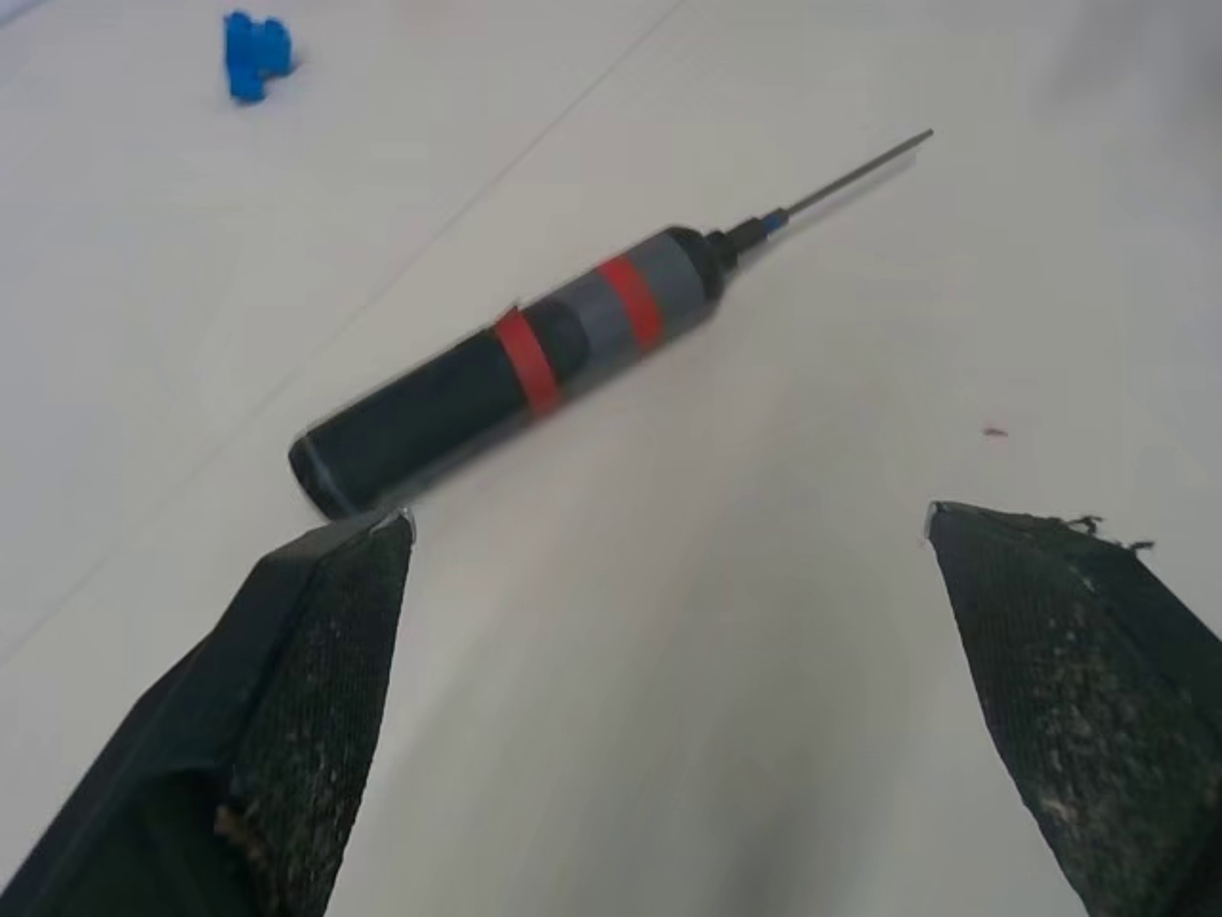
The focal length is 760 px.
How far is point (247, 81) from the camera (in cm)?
38.7
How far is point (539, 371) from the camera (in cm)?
23.7
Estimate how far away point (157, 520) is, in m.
0.263
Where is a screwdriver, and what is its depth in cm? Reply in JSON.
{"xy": [375, 453], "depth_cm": 22.5}
